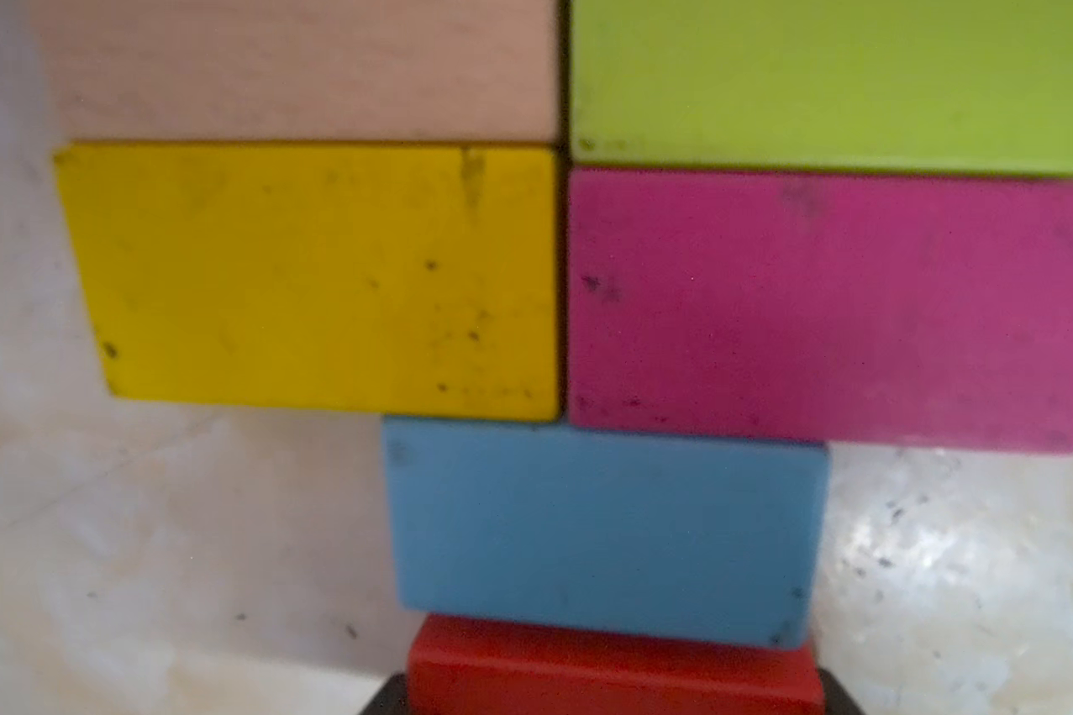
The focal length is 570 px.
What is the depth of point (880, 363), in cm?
6.5
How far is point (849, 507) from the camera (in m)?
0.086
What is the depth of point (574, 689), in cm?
8.2
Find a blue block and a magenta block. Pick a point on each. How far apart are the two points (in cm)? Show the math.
Blue block: at (553, 524), depth: about 7.6 cm
Magenta block: at (900, 311), depth: about 6.3 cm
Difference across the image: about 4.7 cm
Depth difference = 7.6 - 6.3 = 1.3 cm
Distance = sqrt(difference across the image^2 + depth difference^2) = sqrt(4.7^2 + 1.3^2) = 4.9 cm
